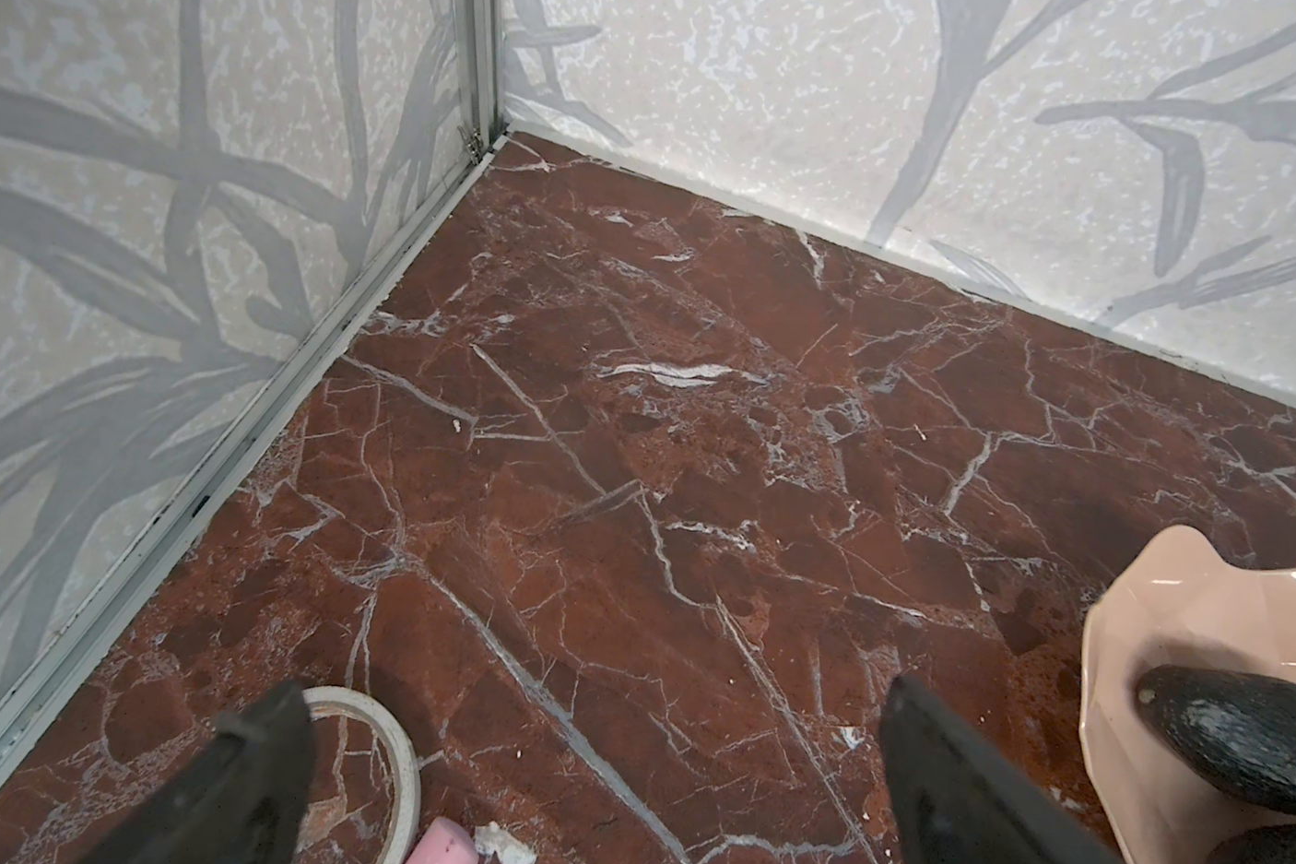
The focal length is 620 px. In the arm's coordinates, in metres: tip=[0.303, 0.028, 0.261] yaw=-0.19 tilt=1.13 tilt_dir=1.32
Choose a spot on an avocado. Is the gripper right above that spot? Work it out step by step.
Avocado: pixel (1265, 739)
Spot straight below the gripper: (526, 827)
Error right in the picture ≈ 0.344 m
Error up in the picture ≈ 0.026 m
Picture right, in the arm's axes = (cos(yaw), sin(yaw)) = (cos(-0.19), sin(-0.19)) = (0.982, -0.189)
Picture up, in the arm's axes = (-sin(yaw), cos(yaw)) = (0.189, 0.982)
Move = error right × picture right + error up × picture up = 0.344 × (0.982, -0.189) + 0.026 × (0.189, 0.982) = (0.343, -0.039) m
New position = tip + move = (0.303, 0.028) + (0.343, -0.039) = (0.646, -0.011) m
Distance to move = √(0.343² + (-0.039)²) = 0.345 m
Lined up (within 0.02 m)? 0.345 ≥ 0.02, so no
